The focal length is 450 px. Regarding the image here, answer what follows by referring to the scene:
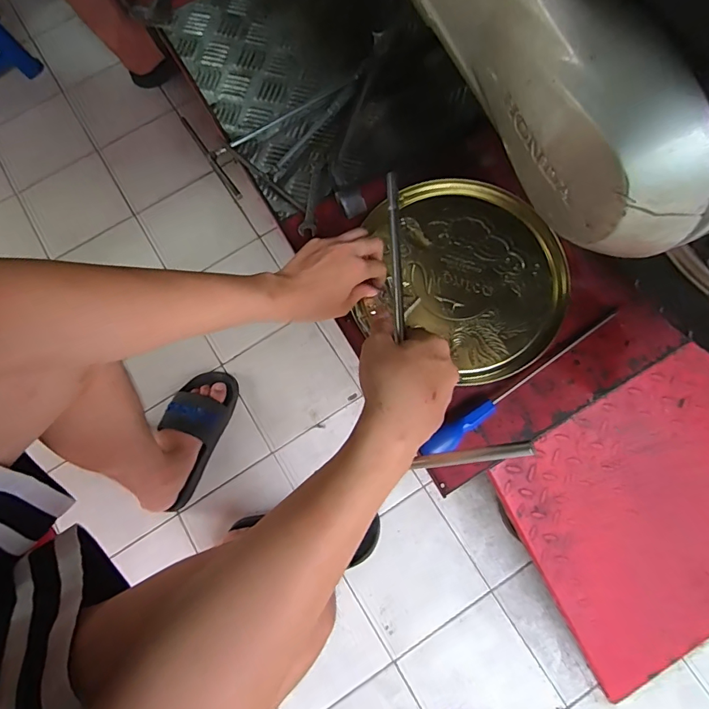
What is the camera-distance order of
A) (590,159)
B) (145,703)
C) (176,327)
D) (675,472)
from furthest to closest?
(675,472)
(176,327)
(590,159)
(145,703)

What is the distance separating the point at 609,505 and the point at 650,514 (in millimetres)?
71

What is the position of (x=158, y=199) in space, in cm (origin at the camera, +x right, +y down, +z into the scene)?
(-43.2, -34.2, 98.1)

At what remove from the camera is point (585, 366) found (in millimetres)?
523

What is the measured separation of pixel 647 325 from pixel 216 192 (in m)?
0.852

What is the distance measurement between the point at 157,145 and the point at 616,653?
1320mm

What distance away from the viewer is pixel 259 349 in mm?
875

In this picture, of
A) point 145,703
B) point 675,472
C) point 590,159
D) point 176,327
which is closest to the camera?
point 145,703

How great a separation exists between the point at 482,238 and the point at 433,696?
0.713 m

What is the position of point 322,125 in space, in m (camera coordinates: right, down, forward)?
(-0.044, -0.312, 0.608)

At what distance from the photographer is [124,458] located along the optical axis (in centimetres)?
58.4

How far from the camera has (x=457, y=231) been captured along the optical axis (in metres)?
0.562

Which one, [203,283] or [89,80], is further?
[89,80]

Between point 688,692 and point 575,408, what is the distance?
22.83 inches

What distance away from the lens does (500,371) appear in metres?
0.514

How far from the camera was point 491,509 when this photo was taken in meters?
0.785

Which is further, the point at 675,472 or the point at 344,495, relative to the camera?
the point at 675,472

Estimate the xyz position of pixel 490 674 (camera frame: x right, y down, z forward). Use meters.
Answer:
(0.221, 0.522, 0.726)

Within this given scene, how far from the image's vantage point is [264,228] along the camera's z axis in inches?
37.10

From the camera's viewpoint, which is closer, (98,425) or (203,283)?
(203,283)

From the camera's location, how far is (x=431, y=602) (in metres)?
0.755

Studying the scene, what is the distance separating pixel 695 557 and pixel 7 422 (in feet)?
3.038

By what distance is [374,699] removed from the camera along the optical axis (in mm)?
717
